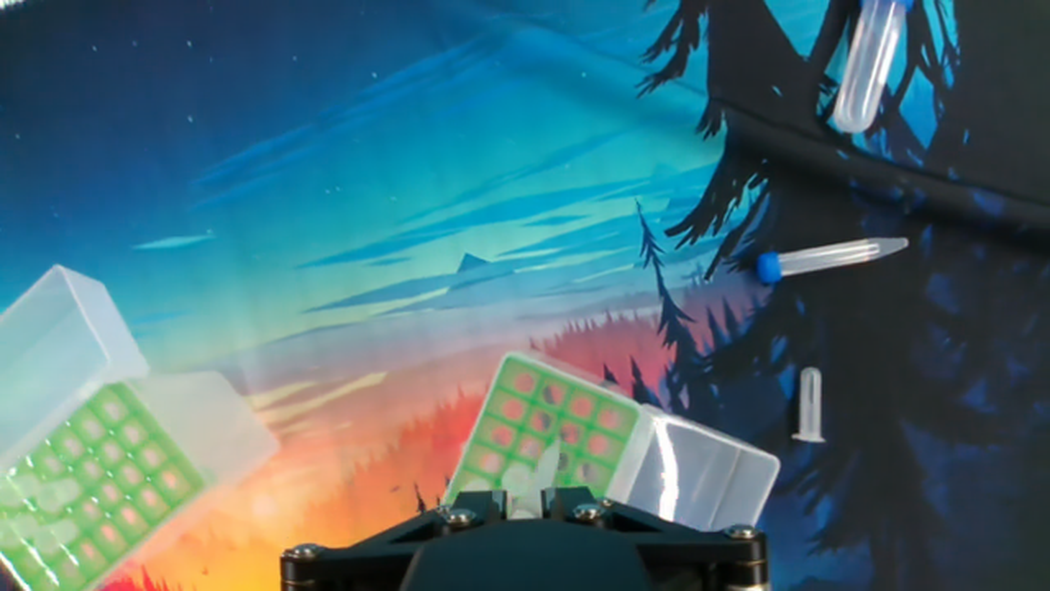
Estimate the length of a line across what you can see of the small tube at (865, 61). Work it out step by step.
Actual span ≈ 2.9 cm
Edges: (848, 56), (888, 69)
Apparent span = √((888 − 848)² + (69 − 56)²) = 42 px
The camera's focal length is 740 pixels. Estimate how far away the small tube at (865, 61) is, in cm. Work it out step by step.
Depth = focal length × actual span / apparent span = 740 × 2.9 / 42 = 51.1 cm
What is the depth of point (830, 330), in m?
0.547
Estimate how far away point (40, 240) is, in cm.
58.3
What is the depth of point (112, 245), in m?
0.580
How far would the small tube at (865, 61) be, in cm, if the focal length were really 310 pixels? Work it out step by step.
Depth = focal length × actual span / apparent span = 310 × 2.9 / 42 = 21.4 cm
